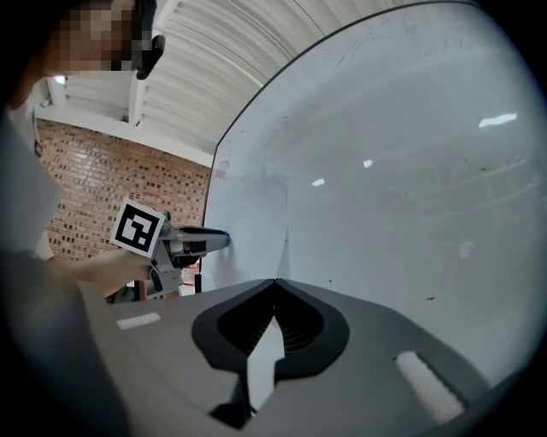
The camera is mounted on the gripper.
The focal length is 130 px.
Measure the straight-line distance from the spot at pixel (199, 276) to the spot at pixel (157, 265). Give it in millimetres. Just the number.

259

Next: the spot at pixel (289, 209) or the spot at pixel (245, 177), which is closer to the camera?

spot at pixel (289, 209)

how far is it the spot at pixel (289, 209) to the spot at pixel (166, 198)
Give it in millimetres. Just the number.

1688

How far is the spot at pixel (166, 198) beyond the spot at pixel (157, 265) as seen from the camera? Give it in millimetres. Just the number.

1082

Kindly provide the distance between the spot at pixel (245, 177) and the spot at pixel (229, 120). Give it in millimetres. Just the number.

1557

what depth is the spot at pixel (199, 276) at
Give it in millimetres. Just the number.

375

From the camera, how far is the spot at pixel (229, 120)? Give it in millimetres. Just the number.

1281

